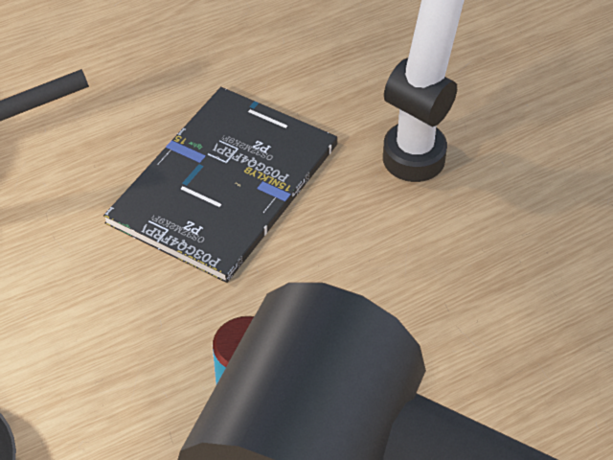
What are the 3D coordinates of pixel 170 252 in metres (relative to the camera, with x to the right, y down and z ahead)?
(-0.154, 0.026, 1.448)

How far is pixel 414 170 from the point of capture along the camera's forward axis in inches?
59.09

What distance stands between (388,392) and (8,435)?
0.72 meters

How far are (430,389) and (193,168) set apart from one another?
1.310 feet

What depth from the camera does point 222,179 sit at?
4.936 feet

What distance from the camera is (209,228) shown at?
145.7cm

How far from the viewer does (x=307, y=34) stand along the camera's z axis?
168.9 centimetres

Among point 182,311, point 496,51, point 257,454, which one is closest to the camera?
point 257,454

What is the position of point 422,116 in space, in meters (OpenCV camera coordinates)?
(0.131, -0.127, 1.433)

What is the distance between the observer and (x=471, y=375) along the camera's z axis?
1348 mm

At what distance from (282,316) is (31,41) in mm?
1138

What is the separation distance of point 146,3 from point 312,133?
342 mm

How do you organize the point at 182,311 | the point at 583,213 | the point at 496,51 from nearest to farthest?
the point at 182,311, the point at 583,213, the point at 496,51

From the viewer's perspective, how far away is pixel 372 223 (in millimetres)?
1481

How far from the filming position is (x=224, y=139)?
154.6 centimetres

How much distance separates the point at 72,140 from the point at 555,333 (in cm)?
62.6

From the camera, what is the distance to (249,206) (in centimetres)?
147.8

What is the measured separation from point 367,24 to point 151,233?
45.3cm

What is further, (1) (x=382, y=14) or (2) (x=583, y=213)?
(1) (x=382, y=14)

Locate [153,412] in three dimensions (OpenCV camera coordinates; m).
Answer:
(-0.158, 0.188, 1.318)

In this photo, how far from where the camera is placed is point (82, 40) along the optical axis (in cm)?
167.9

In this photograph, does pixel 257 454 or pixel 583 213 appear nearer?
pixel 257 454
